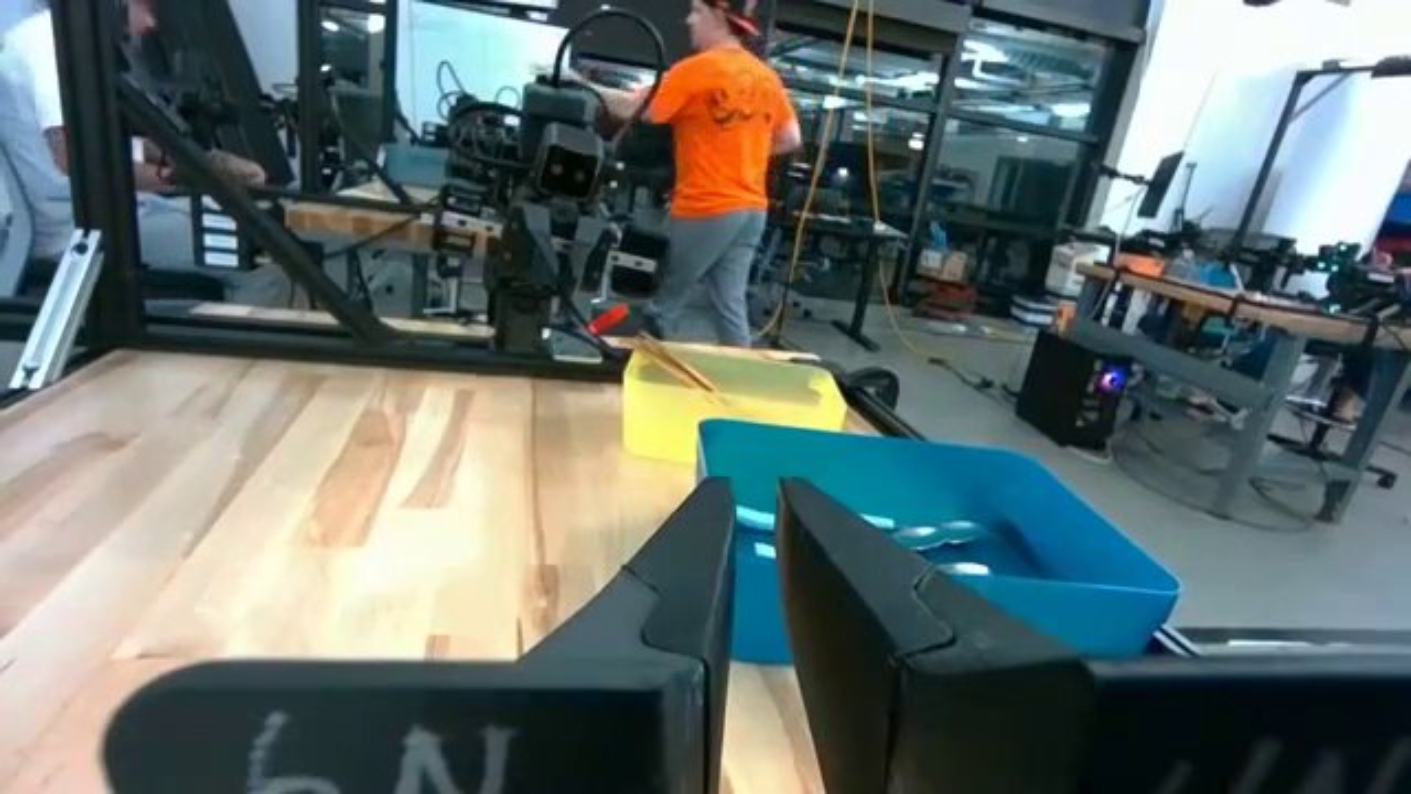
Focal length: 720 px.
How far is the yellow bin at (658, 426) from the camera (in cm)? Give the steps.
True size ≈ 18.2 cm
Edge pixels: (625, 404), (845, 404)
Apparent size = 845 - 625 = 220 px
Distance = focal length * true size / apparent size = 720 * 18.2 / 220 = 59.6 cm
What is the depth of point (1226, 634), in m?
2.02
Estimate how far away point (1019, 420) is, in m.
3.70
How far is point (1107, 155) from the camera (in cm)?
466.8
